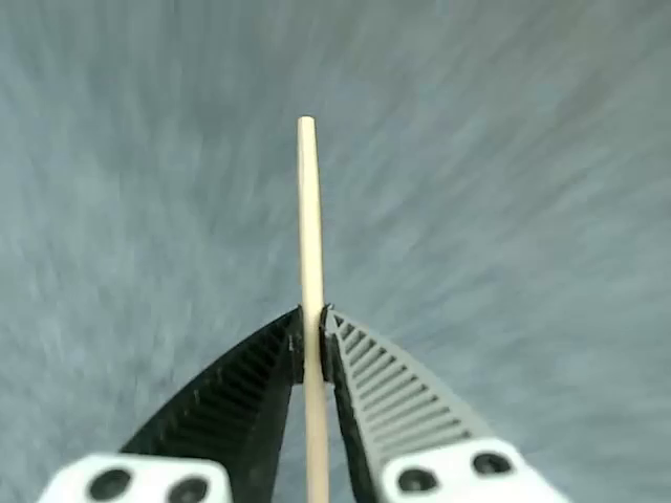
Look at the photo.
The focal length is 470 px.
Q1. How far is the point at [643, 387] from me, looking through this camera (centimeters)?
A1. 16.7 centimeters

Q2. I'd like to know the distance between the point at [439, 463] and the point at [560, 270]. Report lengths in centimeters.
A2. 11.9 centimeters

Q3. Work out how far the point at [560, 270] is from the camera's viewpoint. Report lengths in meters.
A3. 0.170 meters

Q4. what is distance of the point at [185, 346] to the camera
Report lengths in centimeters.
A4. 19.4 centimeters

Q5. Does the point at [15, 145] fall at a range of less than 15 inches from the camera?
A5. yes

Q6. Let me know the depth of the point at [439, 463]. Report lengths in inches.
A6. 2.9 inches

